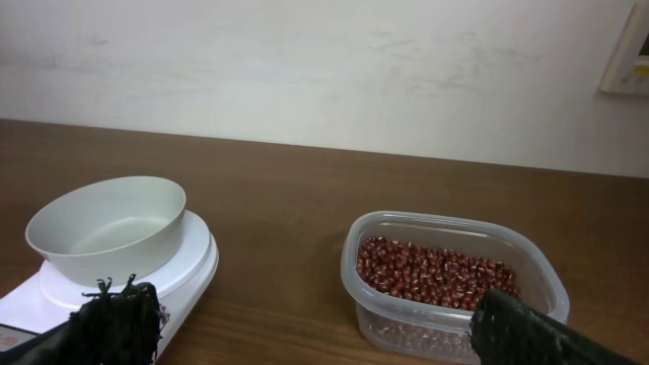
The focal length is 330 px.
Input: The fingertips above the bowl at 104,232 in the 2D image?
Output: No.
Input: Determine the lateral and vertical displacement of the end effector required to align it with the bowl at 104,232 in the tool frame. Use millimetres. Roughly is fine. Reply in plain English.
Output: In the gripper's own frame, pointing the fingers straight at the bowl at 104,232 calls for a shift of 217 mm left and 110 mm down.
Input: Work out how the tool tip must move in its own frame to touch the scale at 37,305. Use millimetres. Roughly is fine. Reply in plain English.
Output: Approximately 235 mm left, 133 mm down and 129 mm forward.
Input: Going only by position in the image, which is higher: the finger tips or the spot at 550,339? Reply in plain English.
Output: The finger tips are higher in the image.
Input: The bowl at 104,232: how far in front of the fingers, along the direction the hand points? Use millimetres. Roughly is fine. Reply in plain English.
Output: Estimated 202 mm.
